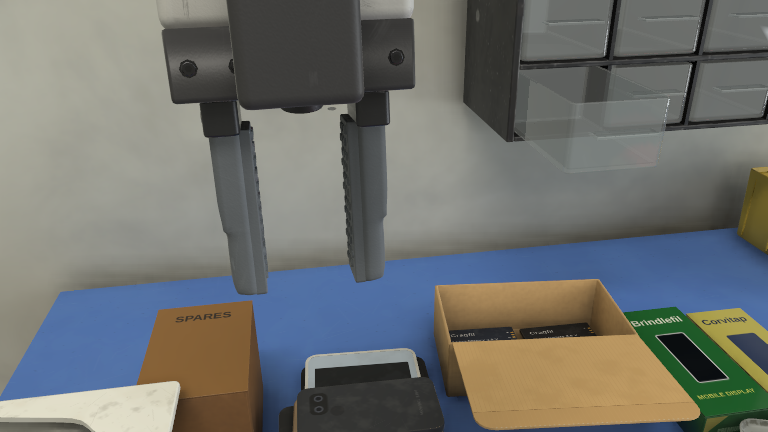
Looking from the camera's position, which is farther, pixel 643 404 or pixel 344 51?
pixel 643 404

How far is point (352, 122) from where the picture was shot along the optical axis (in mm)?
189

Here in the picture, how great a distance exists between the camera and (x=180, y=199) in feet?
2.490

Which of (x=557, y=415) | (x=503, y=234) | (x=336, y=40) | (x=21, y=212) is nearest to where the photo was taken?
(x=336, y=40)

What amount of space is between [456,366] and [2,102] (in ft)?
1.866

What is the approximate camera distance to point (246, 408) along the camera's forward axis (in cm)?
44.9

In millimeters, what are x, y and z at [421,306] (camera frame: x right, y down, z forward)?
(44, 106, 713)

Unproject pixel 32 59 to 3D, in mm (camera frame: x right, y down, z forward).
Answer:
(-382, -170, 664)

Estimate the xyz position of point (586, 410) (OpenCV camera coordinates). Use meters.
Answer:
(0.151, 0.145, 0.454)

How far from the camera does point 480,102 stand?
27.39 inches

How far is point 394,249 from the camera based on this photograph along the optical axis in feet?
2.755

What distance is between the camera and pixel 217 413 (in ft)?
1.464

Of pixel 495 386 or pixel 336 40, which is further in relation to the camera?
pixel 495 386

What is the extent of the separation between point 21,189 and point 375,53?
0.695m

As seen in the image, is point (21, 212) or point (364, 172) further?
point (21, 212)

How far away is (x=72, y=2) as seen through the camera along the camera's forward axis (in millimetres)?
647

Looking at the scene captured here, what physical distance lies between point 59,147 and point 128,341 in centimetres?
24.2

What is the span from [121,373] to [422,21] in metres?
0.505

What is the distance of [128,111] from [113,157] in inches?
2.38

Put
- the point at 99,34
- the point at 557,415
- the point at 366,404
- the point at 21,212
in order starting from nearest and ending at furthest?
1. the point at 557,415
2. the point at 366,404
3. the point at 99,34
4. the point at 21,212

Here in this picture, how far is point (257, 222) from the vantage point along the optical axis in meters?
0.193

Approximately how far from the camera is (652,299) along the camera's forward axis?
719 mm

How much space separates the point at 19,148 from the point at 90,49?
0.480ft
